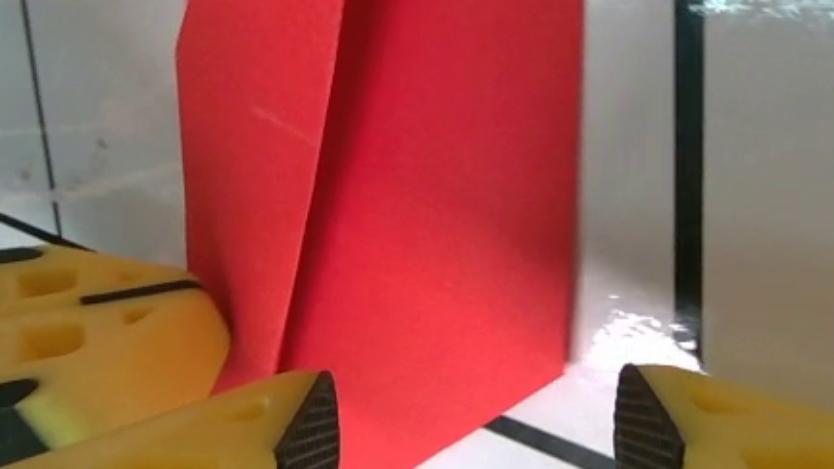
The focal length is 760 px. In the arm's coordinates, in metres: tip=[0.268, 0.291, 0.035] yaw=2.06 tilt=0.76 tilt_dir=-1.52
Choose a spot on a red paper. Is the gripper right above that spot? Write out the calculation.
Red paper: at (425, 271)
Where the gripper would land: (579, 343)
Error right in the image ~ -0.029 m
Error up in the image ~ 0.004 m
Image right, in the arm's axes = (cos(yaw), sin(yaw)) = (cos(2.06), sin(2.06)) = (-0.470, 0.883)
Image up, in the arm's axes = (-sin(yaw), cos(yaw)) = (-0.883, -0.470)
Move = error right * image right + error up * image up = -0.029 * (-0.470, 0.883) + 0.004 * (-0.883, -0.470) = (0.010, -0.027) m
Goal = tip + move = (0.268, 0.291) + (0.010, -0.027) = (0.278, 0.264) m
Distance to move = sqrt(0.010**2 + (-0.027)**2) = 0.029 m
Lined up (within 0.02 m)? 0.029 >= 0.02, so no
